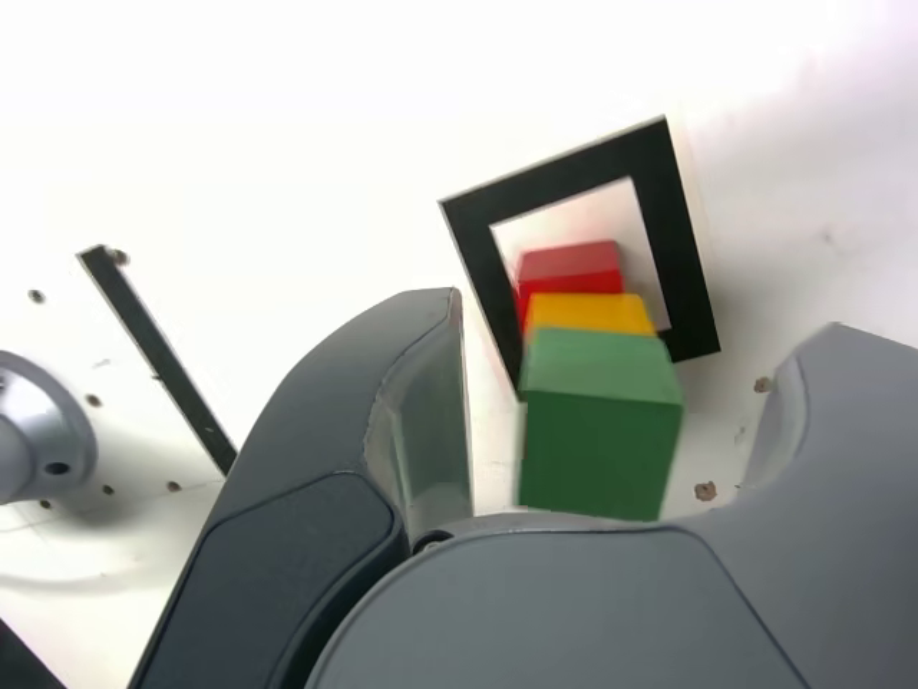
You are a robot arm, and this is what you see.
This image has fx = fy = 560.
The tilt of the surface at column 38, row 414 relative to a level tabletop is 32°.
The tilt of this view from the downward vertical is 27°.
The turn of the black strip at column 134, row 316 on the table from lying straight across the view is 67°.
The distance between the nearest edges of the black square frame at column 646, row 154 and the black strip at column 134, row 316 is 7 inches.
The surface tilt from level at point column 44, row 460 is 35°.
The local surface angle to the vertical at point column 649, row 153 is 89°.
